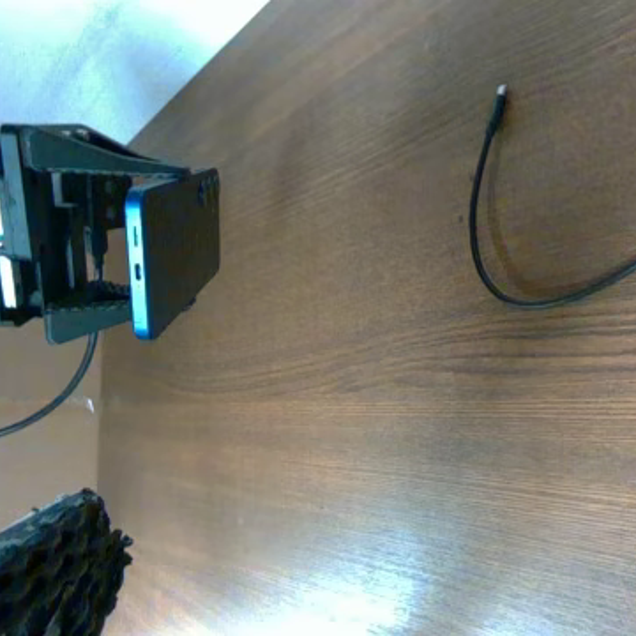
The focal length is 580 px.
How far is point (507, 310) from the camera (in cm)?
35.6
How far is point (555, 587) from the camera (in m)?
0.32
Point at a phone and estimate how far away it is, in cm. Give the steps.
Pixel: (172, 214)
Opposite edges: (172, 181), (172, 320)
Size in the image = 320 - 181 = 139 px
Physical size ≈ 7.3 cm
Depth = focal length * physical size / size in the image = 580 * 7.3 / 139 = 30.5 cm
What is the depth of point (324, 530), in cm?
47.3
